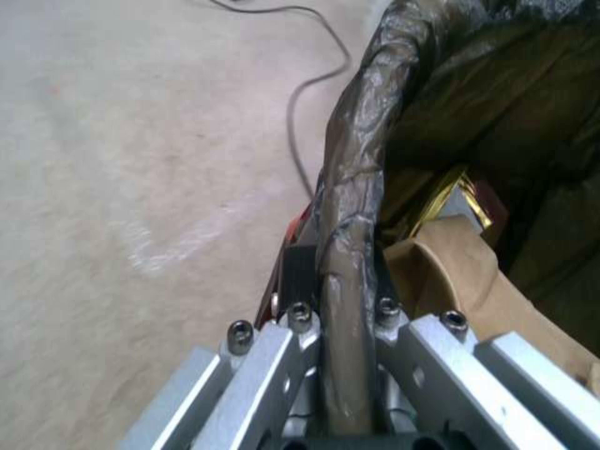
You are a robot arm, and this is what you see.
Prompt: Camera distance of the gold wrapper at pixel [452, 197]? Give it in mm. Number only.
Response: 205

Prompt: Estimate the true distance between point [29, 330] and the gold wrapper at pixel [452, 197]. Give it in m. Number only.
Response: 0.520

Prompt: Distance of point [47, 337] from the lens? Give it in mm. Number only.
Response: 403

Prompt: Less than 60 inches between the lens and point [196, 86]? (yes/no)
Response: Yes

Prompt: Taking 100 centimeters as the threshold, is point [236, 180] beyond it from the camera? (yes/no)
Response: No

